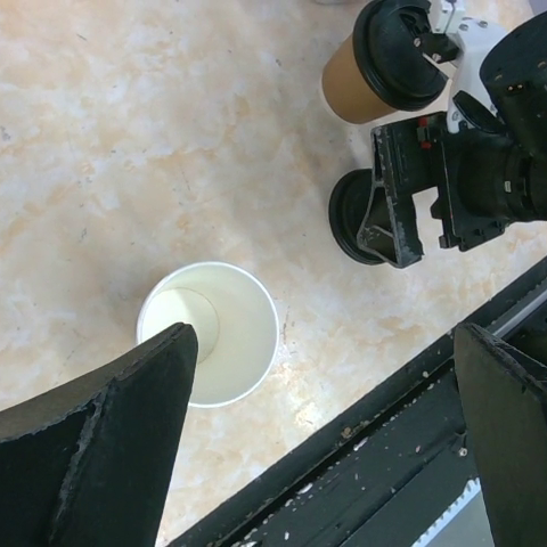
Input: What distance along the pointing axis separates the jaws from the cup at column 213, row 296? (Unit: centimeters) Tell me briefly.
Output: The cup at column 213, row 296 is 14.3 centimeters ahead.
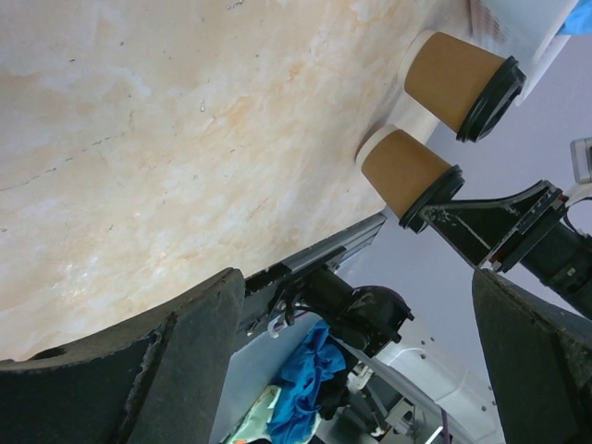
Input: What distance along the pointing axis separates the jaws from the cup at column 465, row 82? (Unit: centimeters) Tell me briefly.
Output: The cup at column 465, row 82 is 24.5 centimeters ahead.
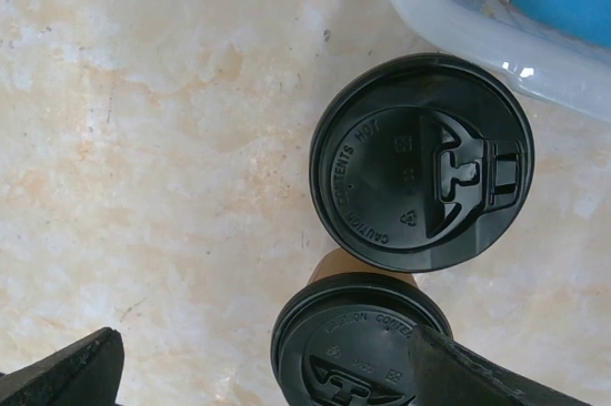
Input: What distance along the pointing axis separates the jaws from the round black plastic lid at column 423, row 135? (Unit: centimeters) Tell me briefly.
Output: The round black plastic lid at column 423, row 135 is 7.5 centimeters ahead.
